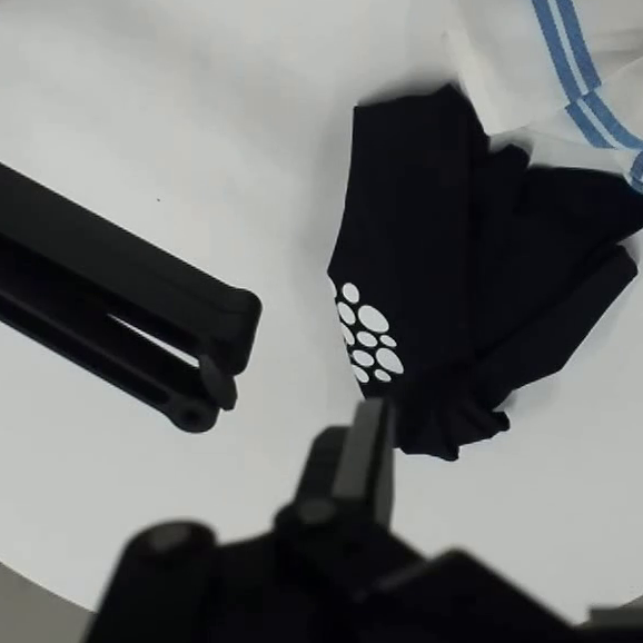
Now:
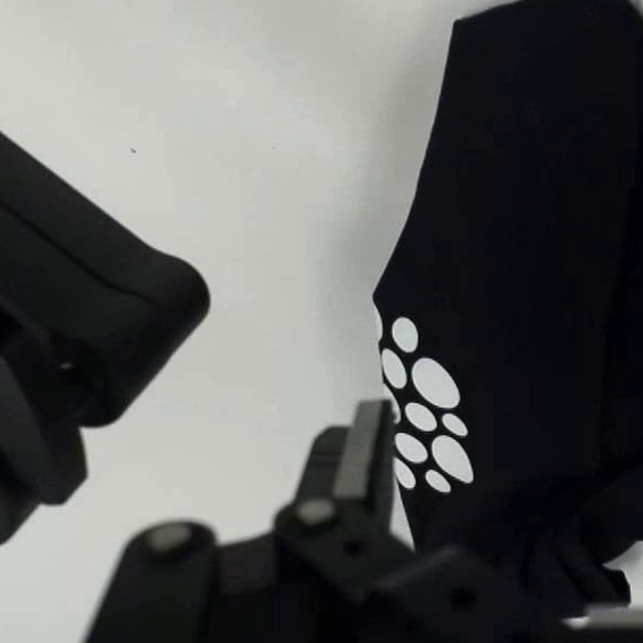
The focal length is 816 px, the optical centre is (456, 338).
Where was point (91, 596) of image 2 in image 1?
[159, 492]
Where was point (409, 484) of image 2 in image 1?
[365, 379]
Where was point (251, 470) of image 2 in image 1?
[260, 389]
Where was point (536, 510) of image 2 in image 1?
[446, 384]
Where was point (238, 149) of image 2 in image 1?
[227, 193]
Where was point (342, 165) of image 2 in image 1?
[294, 194]
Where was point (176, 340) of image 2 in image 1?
[254, 330]
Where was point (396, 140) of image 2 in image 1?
[326, 176]
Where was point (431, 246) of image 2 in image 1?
[358, 239]
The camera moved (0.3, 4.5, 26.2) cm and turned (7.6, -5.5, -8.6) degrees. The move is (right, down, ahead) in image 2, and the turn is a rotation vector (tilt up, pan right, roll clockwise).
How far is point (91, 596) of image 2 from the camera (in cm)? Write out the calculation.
Same point in image 1: (159, 492)
Lens distortion: small
With the camera's turn undone = (159, 492) rotated by (-7.6, 5.5, 8.6) degrees = (210, 559)
Disparity in x = 210 - 91 = 119 px
Pixels from centre = 210 - 456 = -246 px
Depth = (focal length * move right - pixels from centre * move ahead) / disparity = (816 * 0.3 - (-246) * 26.2) / 119 = (244.8 - (-6445.2)) / 119 = 6690 / 119 = 56.2 cm
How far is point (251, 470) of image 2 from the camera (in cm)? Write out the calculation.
Same point in image 1: (260, 389)
Lens distortion: small
With the camera's turn undone = (260, 389) rotated by (-7.6, 5.5, 8.6) degrees = (325, 473)
Disparity in x = 325 - 251 = 74 px
Pixels from centre = 325 - 456 = -131 px
Depth = (focal length * move right - pixels from centre * move ahead) / disparity = (816 * 0.3 - (-131) * 26.2) / 74 = (244.8 - (-3432.2)) / 74 = 3677 / 74 = 49.7 cm
